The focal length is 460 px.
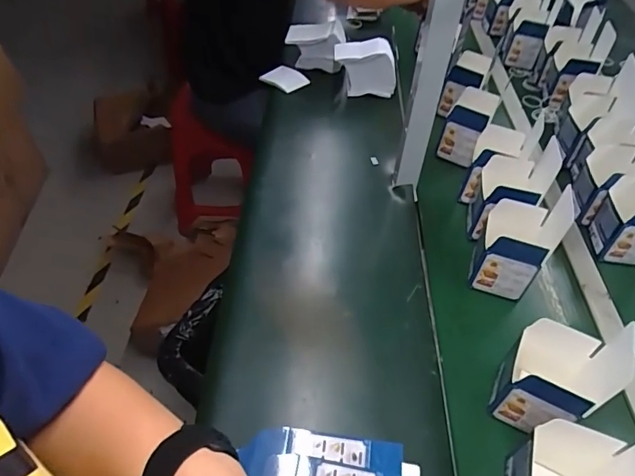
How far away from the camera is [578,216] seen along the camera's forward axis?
2.607ft

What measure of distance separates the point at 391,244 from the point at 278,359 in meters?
0.271

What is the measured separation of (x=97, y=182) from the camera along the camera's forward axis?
6.100 feet

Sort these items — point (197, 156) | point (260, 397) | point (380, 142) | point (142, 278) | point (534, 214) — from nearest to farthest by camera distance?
point (260, 397), point (534, 214), point (380, 142), point (142, 278), point (197, 156)

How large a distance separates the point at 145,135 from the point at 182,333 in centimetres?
124.7

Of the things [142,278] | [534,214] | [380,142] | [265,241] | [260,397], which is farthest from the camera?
[142,278]

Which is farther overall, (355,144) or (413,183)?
(355,144)

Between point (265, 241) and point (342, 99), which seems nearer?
point (265, 241)

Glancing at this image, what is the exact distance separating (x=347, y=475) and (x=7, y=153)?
1.618 m

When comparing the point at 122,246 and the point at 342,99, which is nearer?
the point at 342,99

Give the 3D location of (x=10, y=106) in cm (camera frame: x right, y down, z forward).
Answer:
(-105.9, -45.5, 161.0)

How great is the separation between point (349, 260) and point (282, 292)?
4.94 inches

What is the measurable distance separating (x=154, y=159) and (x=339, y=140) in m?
1.183

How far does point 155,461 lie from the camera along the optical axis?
0.920ft

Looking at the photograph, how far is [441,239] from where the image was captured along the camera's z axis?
2.674ft

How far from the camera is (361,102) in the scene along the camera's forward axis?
104.5 centimetres

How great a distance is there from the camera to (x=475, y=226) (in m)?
0.758

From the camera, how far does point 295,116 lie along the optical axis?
108.2 cm

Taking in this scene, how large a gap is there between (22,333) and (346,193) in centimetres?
62.7

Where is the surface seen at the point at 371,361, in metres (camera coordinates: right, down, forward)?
(0.076, 0.172, 0.646)

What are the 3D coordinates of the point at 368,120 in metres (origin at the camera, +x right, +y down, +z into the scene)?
(0.113, -0.259, 1.023)

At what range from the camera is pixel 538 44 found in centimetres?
106.3

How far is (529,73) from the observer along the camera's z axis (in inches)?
42.82
